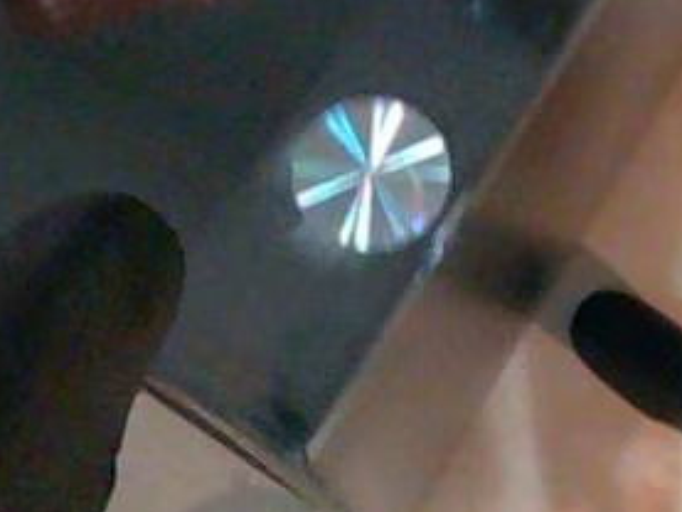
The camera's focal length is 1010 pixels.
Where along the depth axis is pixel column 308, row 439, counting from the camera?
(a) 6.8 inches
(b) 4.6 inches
a

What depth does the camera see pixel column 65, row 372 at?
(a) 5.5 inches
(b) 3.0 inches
b

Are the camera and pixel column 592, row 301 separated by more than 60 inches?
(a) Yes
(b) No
b

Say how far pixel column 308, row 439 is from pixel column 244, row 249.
1.4 inches

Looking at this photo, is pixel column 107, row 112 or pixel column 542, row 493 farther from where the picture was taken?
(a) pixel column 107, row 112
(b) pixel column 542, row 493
b

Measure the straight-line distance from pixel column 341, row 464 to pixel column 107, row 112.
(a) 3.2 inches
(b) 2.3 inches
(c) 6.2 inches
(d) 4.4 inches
a

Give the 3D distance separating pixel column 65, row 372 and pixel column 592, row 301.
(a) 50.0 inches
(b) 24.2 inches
b

